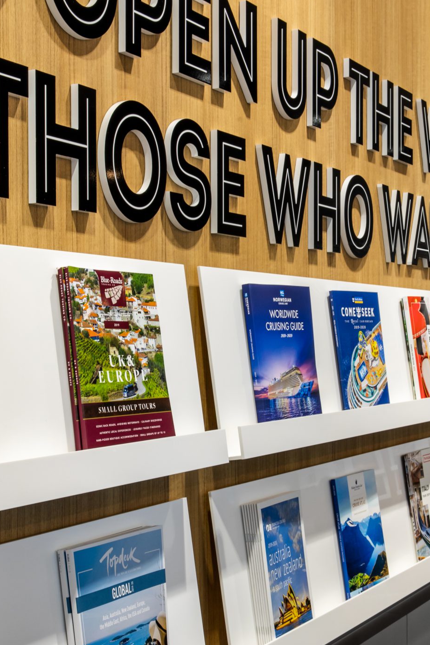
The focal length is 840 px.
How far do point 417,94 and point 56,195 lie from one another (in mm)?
1489

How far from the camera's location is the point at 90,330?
1.23m

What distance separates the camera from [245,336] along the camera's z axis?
5.24ft

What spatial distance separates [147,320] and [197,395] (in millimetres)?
173

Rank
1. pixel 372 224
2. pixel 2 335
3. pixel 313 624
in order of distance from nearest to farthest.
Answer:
1. pixel 2 335
2. pixel 313 624
3. pixel 372 224

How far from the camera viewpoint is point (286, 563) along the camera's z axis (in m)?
1.64

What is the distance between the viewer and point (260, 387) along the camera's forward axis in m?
1.60

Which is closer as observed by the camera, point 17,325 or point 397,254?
point 17,325

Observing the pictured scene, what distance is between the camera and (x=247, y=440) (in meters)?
1.47

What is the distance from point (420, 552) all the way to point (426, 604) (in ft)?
0.56

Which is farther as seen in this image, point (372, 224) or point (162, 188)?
point (372, 224)

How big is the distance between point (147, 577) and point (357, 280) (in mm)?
1048

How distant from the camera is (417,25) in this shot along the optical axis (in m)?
2.43

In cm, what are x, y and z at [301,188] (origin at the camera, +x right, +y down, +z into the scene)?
(19, -29, 185)

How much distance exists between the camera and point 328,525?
182 cm

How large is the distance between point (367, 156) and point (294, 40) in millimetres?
414

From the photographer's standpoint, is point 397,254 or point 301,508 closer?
point 301,508

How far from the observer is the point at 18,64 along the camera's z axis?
1205mm

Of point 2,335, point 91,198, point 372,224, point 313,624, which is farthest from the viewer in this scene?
point 372,224

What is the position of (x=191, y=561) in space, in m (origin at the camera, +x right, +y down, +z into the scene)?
(-0.04, 0.41, 1.41)

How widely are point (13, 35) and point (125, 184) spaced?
30cm

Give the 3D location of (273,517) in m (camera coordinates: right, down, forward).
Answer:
(0.11, 0.38, 1.63)

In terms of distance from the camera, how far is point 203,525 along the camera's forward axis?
59.9 inches
